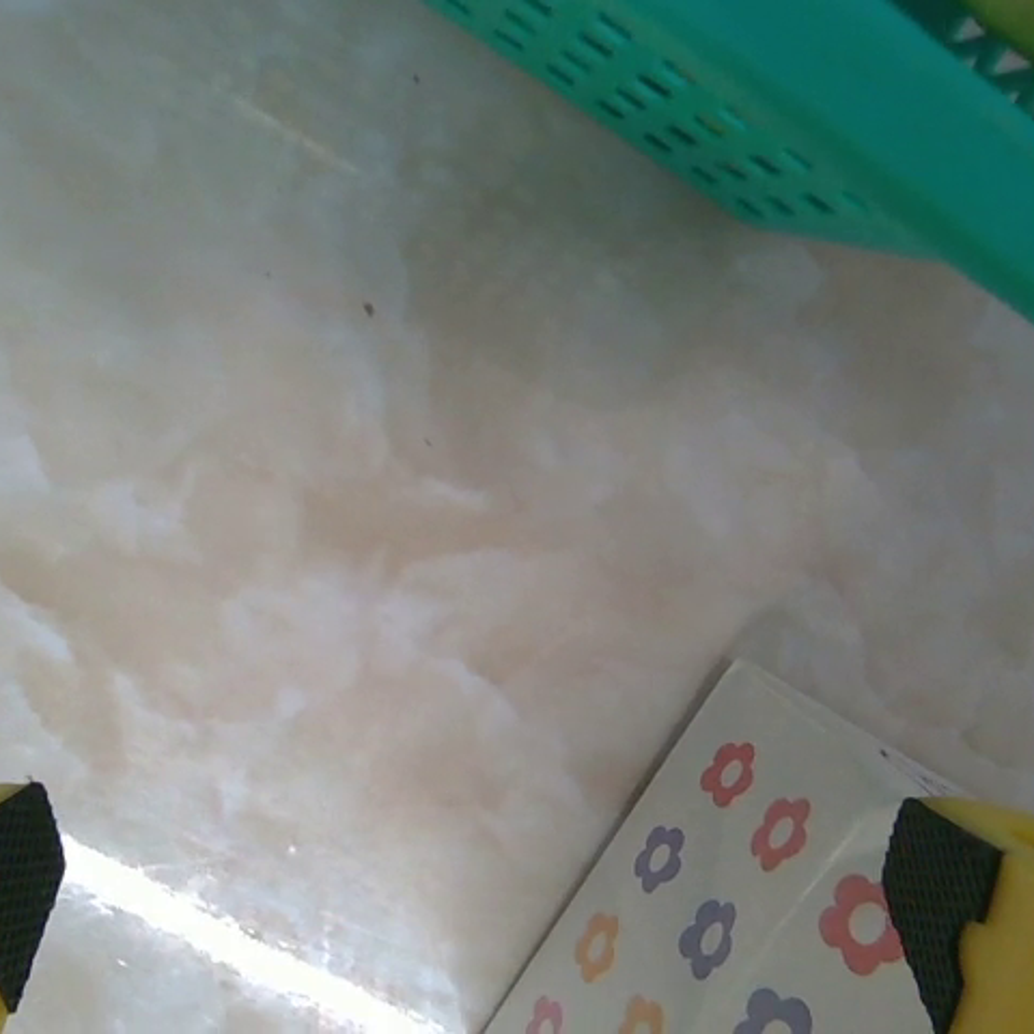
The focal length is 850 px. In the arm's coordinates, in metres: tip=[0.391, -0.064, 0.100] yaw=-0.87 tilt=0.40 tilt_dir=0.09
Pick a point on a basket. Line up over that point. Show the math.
Basket: pixel (836, 119)
Going straight down, the gripper lands at: (375, 634)
Offset right in the picture ≈ 0.026 m
Offset up in the picture ≈ 0.071 m
Picture right, in the arm's axes = (cos(yaw), sin(yaw)) = (cos(-0.87), sin(-0.87)) = (0.645, -0.764)
Picture up, in the arm's axes = (-sin(yaw), cos(yaw)) = (0.764, 0.645)
Move = offset right · picture right + offset up · picture up = 0.026 · (0.645, -0.764) + 0.071 · (0.764, 0.645) = (0.071, 0.026) m
New position = tip + move = (0.391, -0.064) + (0.071, 0.026) = (0.462, -0.038) m
Distance to move = √(0.071² + 0.026²) = 0.076 m
Lined up before the move (within 0.02 m)? 0.076 ≥ 0.02, so no
